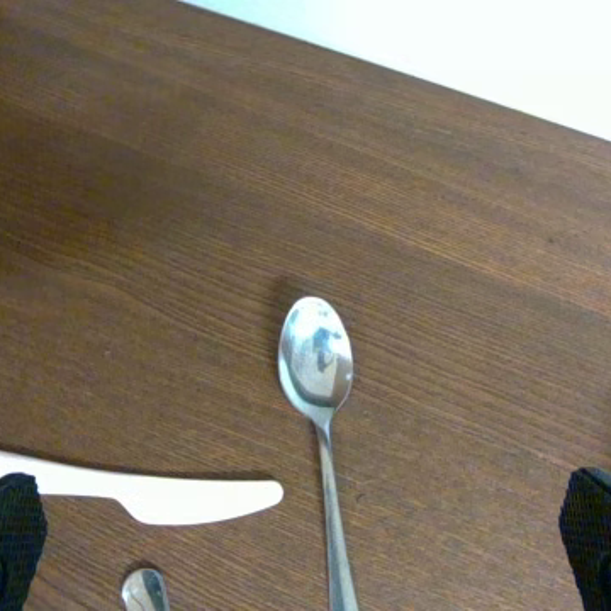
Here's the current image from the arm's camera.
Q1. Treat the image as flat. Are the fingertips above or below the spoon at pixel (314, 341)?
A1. below

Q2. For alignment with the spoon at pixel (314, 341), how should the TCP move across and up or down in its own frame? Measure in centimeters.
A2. right by 0.4 cm, then down by 7.5 cm

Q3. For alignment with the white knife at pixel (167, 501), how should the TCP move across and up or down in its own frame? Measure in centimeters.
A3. left by 7.0 cm, then down by 13.7 cm

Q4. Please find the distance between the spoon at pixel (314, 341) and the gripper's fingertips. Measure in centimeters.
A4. 20.1 cm

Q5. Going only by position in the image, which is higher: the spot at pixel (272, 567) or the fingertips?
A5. the fingertips

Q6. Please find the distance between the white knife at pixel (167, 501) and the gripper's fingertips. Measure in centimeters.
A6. 20.4 cm

